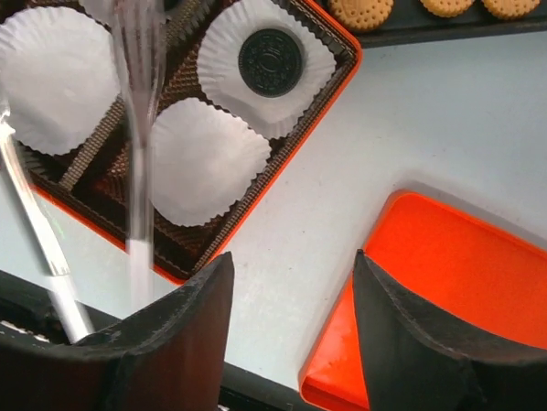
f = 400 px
1. How far is the black tray seen at column 413, row 25 from where the fingertips are?
(A) 237 mm (B) 150 mm
A
2. Does the orange lid seen at column 486, row 275 appear on the left or right relative to the tool tip?
(A) right (B) left
A
3. Give the along-axis distance from the fingertip plane to the orange lid seen at column 486, row 275.
(A) 95 mm (B) 34 mm (C) 48 mm (D) 67 mm
A
